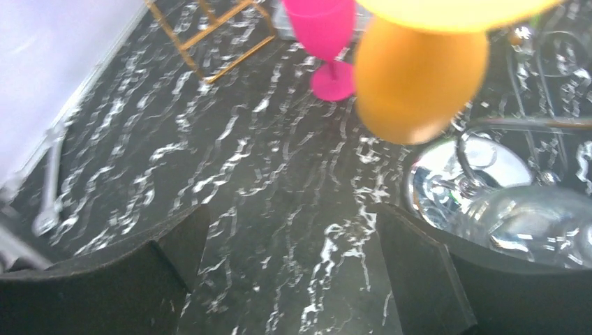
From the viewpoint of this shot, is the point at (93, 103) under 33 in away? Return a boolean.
True
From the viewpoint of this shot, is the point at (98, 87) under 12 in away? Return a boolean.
False
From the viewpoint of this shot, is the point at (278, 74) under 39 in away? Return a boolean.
True
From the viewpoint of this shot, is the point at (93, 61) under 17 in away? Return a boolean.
False
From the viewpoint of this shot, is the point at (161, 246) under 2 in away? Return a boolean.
False
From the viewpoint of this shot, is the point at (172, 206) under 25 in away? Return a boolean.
True
